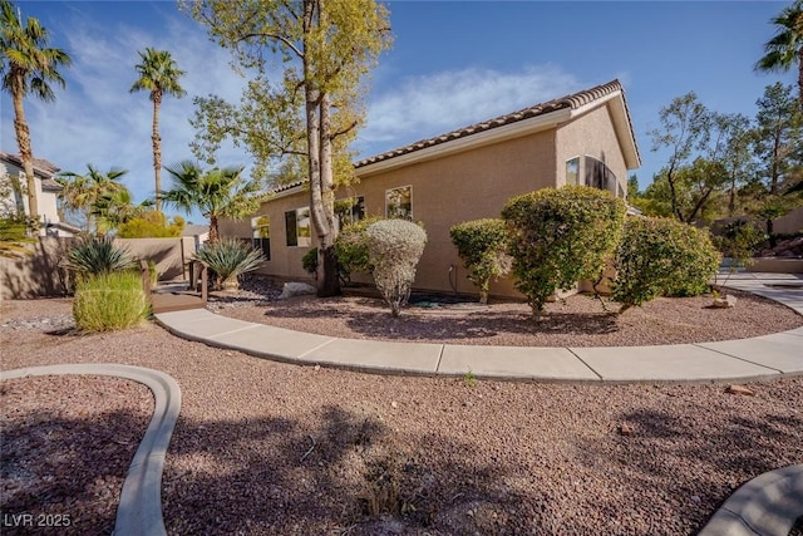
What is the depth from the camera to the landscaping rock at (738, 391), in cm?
329.1
